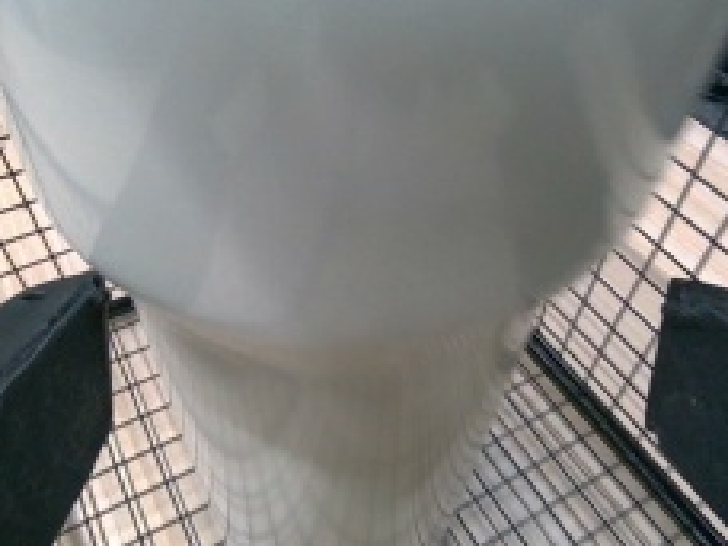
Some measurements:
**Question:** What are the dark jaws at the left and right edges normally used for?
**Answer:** Gripping and holding objects

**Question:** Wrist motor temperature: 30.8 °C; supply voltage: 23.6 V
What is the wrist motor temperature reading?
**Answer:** The wrist motor temperature is 30.8 °C.

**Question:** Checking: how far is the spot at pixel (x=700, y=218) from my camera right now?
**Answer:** around 32.0 cm

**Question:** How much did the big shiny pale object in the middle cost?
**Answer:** I can't tell its price from the photo.

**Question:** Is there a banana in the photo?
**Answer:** No, there isn't

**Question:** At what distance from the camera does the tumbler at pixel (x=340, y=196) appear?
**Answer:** around 6.3 cm

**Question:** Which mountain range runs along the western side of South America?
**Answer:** The Andes

